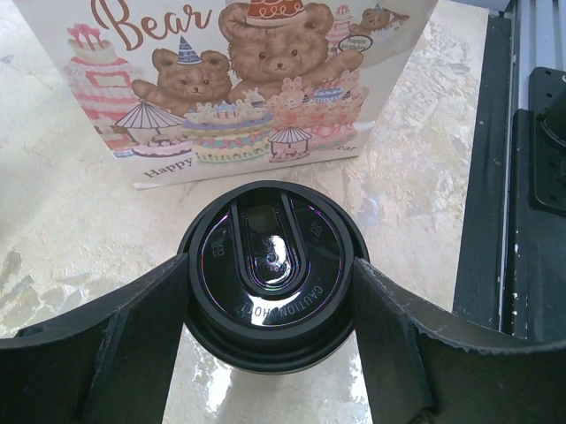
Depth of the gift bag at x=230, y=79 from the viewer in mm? Roughly 211 mm.
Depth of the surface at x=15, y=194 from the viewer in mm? Roughly 301 mm.
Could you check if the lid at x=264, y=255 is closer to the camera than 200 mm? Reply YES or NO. YES.
